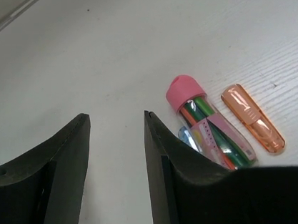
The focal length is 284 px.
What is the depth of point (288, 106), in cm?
29.9
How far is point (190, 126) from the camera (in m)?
0.314
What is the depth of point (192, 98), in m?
0.317
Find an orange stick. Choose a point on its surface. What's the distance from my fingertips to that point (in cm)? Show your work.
Where the fingertips would meet: at (116, 119), depth: about 14.9 cm
Orange stick: at (252, 117), depth: about 30.2 cm
Ahead = object depth - fingertip depth = 30.2 - 14.9 = 15.3 cm
Right of the fingertips: about 14.1 cm
Down from the fingertips: about 1.9 cm
Straight-line distance = sqrt(ahead^2 + right^2 + down^2) = sqrt(15.3^2 + 14.1^2 + 1.9^2) = 20.9 cm
